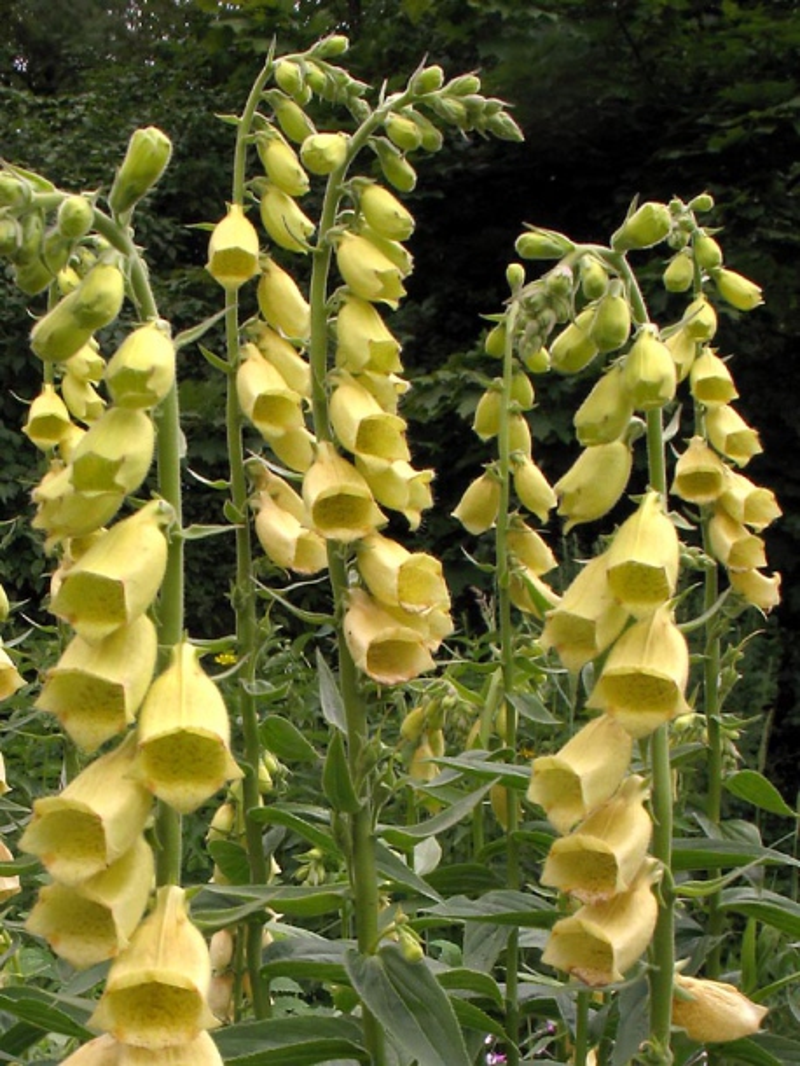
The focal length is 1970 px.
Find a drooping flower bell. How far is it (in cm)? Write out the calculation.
Position in the image: (184, 734)
Opposite edges: (184, 642), (186, 813)
Apparent size = √((186 - 184)² + (813 - 642)²) = 171 px
True size ≈ 4.6 cm
Distance = focal length × true size / apparent size = 1970 × 4.6 / 171 = 53.0 cm
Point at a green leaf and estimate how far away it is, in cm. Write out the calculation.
Position in the image: (339, 778)
Opposite edges: (334, 733), (344, 813)
Apparent size = √((344 - 334)² + (813 - 733)²) = 81 px
True size ≈ 2.4 cm
Distance = focal length × true size / apparent size = 1970 × 2.4 / 81 = 58.4 cm
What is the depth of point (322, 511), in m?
0.62
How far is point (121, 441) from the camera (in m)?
0.53
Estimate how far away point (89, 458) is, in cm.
52.7
